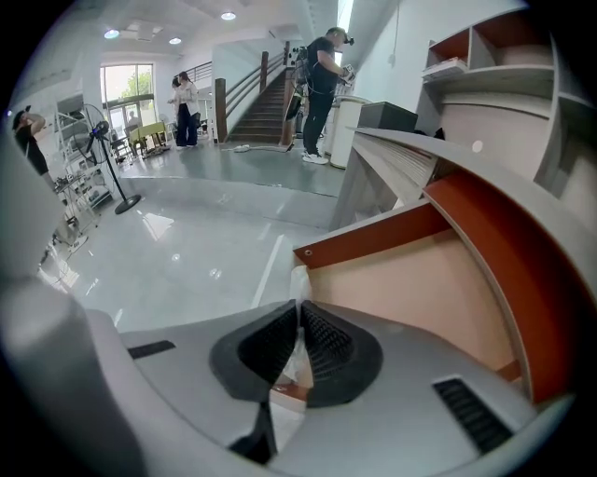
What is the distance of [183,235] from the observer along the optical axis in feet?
3.00

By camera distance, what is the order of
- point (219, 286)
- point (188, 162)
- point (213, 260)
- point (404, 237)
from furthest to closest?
point (188, 162) → point (213, 260) → point (219, 286) → point (404, 237)

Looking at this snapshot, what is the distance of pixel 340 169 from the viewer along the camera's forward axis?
151.9 centimetres

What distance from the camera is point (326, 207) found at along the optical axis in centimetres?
100.7

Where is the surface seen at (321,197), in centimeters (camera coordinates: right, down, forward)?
(13.6, -25.0, 96.5)

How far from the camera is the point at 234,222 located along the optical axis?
1.09m

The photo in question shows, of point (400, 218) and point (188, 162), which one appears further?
point (188, 162)

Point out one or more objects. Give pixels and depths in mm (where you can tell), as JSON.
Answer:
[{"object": "fan stand", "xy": [109, 162]}, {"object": "staircase", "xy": [265, 114], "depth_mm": 2689}]

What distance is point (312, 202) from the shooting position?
3.284 feet

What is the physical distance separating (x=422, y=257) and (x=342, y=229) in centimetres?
11.1

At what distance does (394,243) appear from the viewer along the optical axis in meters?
0.17

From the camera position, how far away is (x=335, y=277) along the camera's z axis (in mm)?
213

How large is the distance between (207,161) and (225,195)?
79.9 cm

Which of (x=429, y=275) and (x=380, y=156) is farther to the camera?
(x=380, y=156)

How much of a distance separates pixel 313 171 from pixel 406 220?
1.30 m

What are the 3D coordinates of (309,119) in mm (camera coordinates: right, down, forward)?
(80, -1262, 1307)

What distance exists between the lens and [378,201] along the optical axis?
0.80 m

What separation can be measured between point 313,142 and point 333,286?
1676 mm
